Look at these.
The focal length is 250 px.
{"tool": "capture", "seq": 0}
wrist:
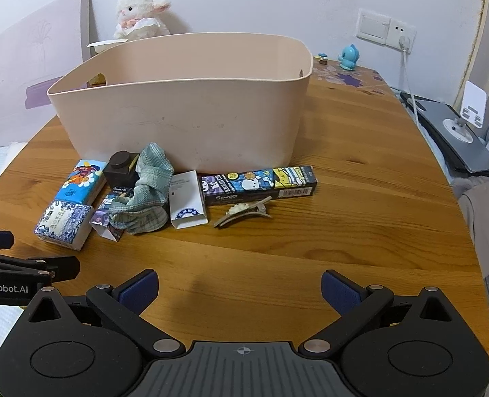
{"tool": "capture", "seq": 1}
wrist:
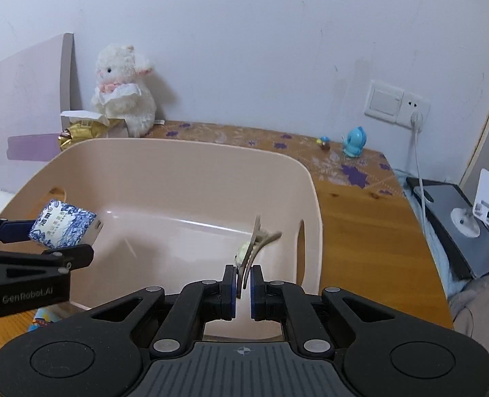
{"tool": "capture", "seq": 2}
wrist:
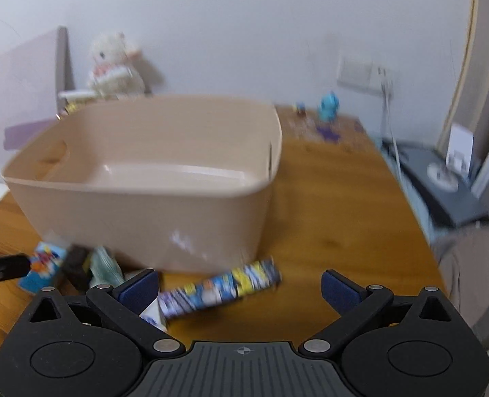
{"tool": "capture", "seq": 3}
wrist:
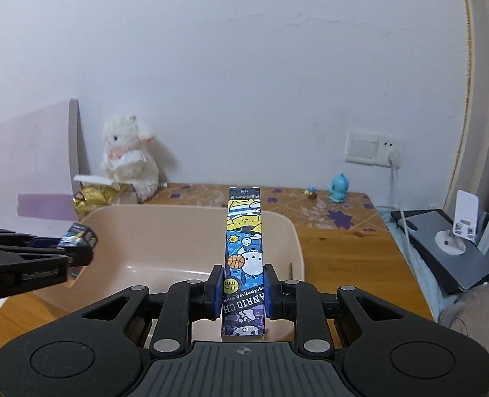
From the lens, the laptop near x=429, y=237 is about 518 mm away.
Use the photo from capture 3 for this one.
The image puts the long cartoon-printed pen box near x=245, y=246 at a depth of 138 mm.
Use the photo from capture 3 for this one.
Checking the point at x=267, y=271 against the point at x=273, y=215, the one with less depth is the point at x=267, y=271.
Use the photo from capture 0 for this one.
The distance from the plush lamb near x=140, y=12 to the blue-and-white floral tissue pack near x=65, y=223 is 566 mm.
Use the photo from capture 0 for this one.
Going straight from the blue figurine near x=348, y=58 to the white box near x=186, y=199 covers 562 mm.
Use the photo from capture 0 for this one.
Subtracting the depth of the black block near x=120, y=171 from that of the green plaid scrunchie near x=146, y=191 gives -37 mm.
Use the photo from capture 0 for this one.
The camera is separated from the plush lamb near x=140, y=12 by 476 mm.
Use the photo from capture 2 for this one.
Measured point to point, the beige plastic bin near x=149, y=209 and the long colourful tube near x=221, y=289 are 95 mm apart.
